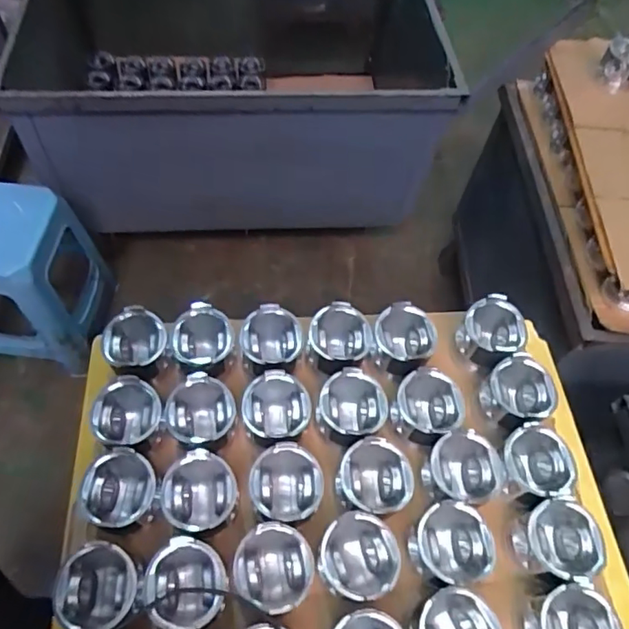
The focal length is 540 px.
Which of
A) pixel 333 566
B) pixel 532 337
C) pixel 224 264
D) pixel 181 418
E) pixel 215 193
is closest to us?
pixel 333 566

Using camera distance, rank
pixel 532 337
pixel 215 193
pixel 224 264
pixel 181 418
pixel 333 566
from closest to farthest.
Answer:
pixel 333 566 < pixel 181 418 < pixel 532 337 < pixel 215 193 < pixel 224 264

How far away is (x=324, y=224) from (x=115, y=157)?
61.5cm

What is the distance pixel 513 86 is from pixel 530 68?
4.9 centimetres

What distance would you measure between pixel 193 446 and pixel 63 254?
102.7 cm

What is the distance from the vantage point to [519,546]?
62.8cm

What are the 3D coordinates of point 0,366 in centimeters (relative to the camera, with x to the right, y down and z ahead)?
(-90.2, 14.9, 150.0)

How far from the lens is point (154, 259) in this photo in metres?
1.872

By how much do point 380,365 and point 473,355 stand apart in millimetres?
130

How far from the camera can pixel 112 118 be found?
1.194 meters

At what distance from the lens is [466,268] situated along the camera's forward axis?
1947 mm

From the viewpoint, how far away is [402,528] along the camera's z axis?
2.129 feet

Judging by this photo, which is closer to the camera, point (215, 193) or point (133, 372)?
point (133, 372)

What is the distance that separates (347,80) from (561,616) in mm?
1794

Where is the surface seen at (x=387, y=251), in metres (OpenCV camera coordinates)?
(0.258, -0.226, 1.948)

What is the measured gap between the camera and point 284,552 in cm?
59.1

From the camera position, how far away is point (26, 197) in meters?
1.230

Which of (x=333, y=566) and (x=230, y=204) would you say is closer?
(x=333, y=566)

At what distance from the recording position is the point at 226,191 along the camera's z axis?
1.455 meters

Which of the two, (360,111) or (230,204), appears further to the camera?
(230,204)

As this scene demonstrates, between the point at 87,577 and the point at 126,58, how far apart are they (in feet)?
5.021

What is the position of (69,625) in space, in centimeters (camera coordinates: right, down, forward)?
(-23.5, 29.8, 50.8)

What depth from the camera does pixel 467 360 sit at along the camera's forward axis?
764mm
